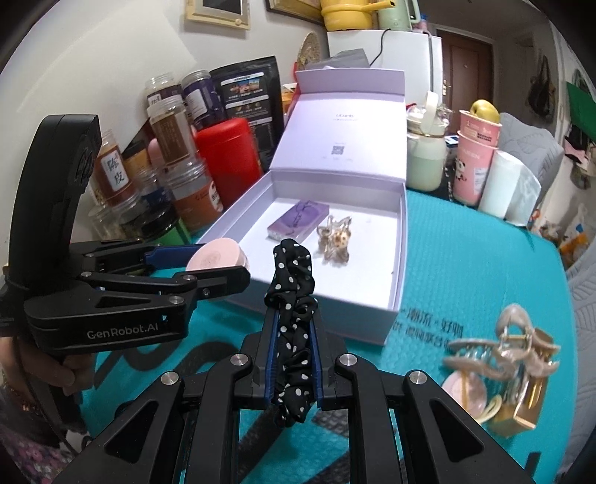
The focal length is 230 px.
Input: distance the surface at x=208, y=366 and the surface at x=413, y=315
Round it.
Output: 21 cm.
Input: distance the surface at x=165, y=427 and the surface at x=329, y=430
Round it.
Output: 15 cm.
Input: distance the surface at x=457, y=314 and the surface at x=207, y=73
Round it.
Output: 53 cm.
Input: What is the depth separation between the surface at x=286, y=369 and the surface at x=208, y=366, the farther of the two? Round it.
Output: 10 cm.
